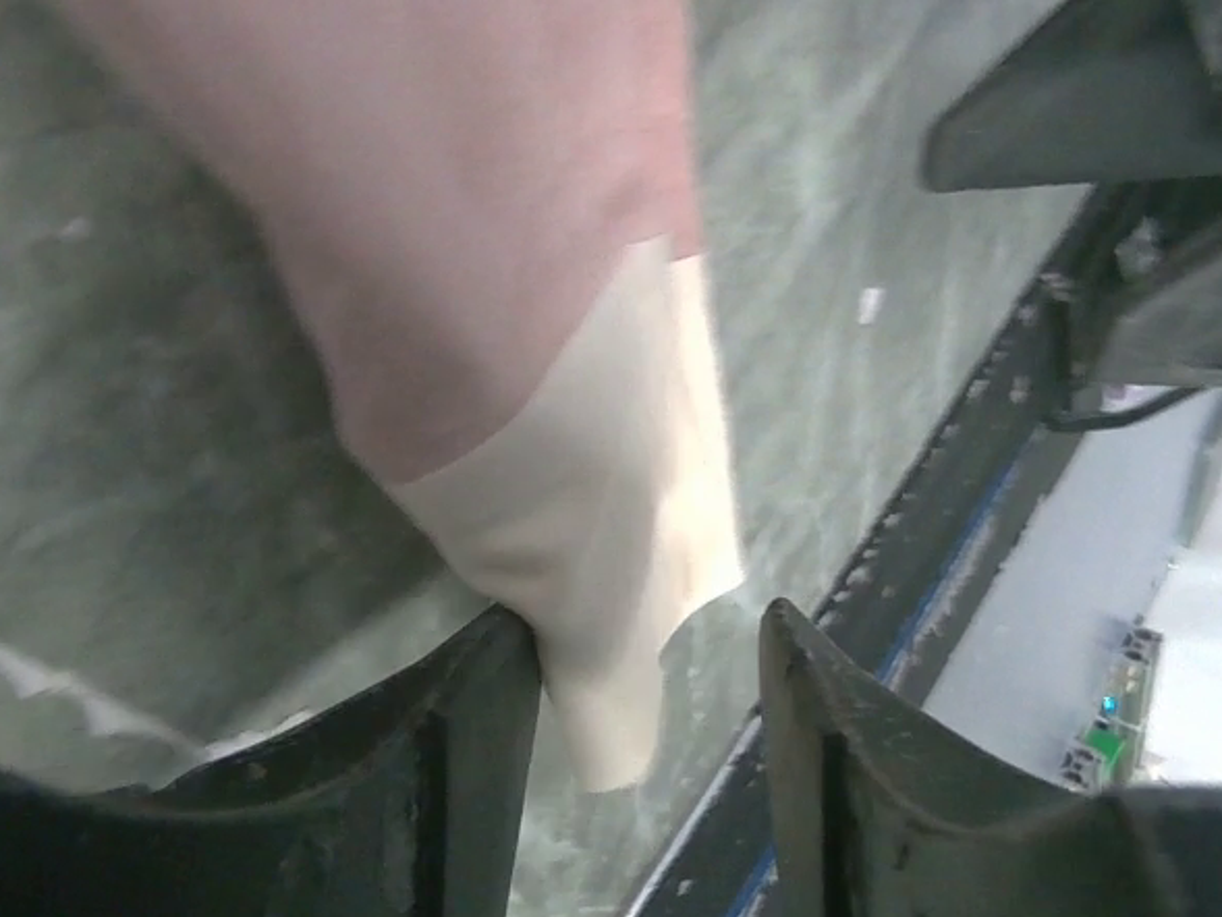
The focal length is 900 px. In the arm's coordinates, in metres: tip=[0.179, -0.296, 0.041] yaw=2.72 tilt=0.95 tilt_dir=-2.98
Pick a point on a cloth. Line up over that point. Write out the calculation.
Cloth: pixel (445, 281)
Where the gripper would land: (642, 605)
Offset right in the picture ≈ -0.030 m
Offset up in the picture ≈ 0.057 m
Picture right, in the arm's axes = (cos(yaw), sin(yaw)) = (cos(2.72), sin(2.72)) = (-0.912, 0.409)
Picture up, in the arm's axes = (-sin(yaw), cos(yaw)) = (-0.409, -0.912)
Move = offset right × picture right + offset up × picture up = -0.030 × (-0.912, 0.409) + 0.057 × (-0.409, -0.912) = (0.004, -0.064) m
Goal = tip + move = (0.179, -0.296) + (0.004, -0.064) = (0.183, -0.360) m
Distance to move = √(0.004² + (-0.064)²) = 0.064 m
Lined up before the move (within 0.02 m)? 0.064 ≥ 0.02, so no
